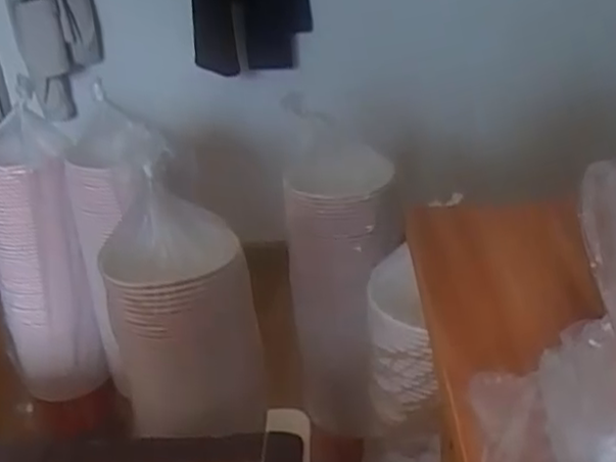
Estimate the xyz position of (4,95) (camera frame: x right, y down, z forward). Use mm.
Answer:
(-711, -317, 1752)

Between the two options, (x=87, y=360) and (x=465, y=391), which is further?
(x=87, y=360)

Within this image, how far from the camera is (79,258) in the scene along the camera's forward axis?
1256 mm

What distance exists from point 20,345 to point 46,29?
0.702 meters

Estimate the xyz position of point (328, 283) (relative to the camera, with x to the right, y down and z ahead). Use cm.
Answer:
(3.3, 8.3, 117.0)

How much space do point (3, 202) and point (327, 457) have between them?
706 millimetres

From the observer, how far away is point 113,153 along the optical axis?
1.241m

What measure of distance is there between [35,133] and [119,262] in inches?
18.40

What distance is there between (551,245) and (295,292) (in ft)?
2.232

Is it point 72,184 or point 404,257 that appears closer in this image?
point 404,257

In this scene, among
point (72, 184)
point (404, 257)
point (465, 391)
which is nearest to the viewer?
point (465, 391)

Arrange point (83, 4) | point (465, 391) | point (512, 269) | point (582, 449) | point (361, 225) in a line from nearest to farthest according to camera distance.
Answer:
point (582, 449) → point (465, 391) → point (512, 269) → point (361, 225) → point (83, 4)

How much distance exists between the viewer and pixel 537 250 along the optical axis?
60.7 cm

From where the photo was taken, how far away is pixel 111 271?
88.0 centimetres

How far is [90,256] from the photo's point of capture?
4.090 feet

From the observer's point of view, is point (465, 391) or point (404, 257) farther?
point (404, 257)

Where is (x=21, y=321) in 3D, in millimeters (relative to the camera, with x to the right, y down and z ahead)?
(-506, 160, 1321)

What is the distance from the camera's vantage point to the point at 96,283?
4.177 ft

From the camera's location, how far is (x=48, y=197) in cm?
122.8

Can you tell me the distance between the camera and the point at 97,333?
1.312 m

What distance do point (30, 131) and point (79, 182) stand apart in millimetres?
143

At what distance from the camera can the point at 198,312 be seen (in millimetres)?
848

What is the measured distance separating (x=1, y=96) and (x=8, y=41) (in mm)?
151
